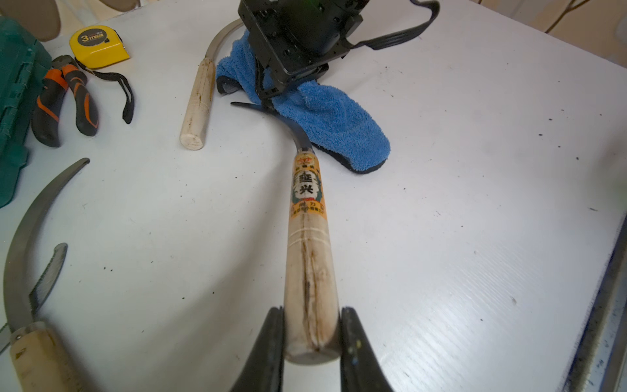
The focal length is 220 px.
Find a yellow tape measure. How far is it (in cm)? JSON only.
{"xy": [99, 51], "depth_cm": 29.2}
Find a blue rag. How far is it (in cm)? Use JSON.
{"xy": [340, 128], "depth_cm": 22.9}
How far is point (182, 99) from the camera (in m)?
0.285
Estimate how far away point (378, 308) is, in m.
0.184
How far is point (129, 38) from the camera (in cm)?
34.2
